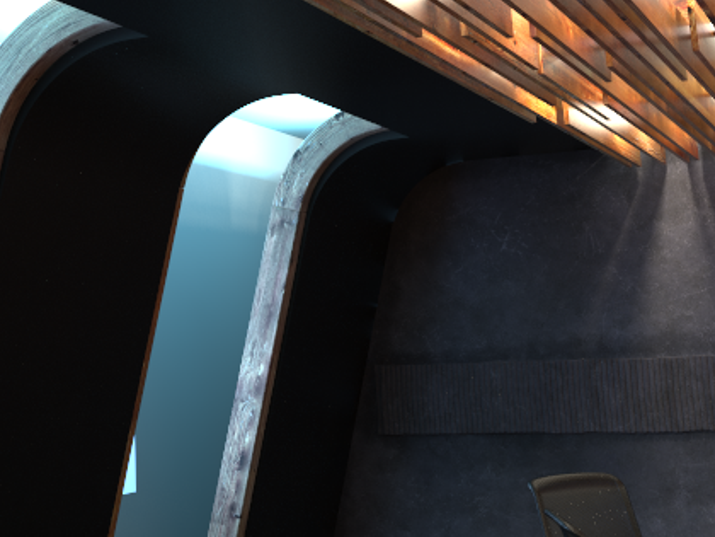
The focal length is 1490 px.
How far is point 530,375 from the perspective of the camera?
10.1 m

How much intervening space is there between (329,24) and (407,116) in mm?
2386

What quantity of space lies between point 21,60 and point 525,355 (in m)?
5.15

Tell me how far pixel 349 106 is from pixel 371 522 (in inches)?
148

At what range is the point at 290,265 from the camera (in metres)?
8.93

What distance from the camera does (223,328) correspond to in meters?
10.6

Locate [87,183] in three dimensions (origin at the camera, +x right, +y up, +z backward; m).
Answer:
(-1.18, 0.36, -6.51)

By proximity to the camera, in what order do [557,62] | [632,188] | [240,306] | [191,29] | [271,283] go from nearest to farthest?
[191,29]
[557,62]
[271,283]
[632,188]
[240,306]

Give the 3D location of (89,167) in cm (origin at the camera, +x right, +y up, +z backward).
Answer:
(-117, 43, -648)

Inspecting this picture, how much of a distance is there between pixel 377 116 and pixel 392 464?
10.4ft

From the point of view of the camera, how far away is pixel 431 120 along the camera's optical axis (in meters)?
8.20

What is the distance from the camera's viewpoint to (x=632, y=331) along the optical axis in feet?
32.5

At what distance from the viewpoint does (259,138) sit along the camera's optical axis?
11.5 meters

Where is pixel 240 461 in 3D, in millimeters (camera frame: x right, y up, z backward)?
(-687, -1100, -8969)

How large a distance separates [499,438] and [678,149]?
2.24 meters

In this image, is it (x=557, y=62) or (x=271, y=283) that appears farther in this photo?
(x=271, y=283)

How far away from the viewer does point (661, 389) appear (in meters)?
9.82

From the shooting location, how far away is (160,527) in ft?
31.4

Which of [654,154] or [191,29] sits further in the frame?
[654,154]

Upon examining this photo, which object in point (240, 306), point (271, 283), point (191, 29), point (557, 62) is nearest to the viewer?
point (191, 29)

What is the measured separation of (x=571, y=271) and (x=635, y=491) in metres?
1.38

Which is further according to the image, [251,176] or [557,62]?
[251,176]

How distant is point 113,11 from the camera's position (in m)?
5.24
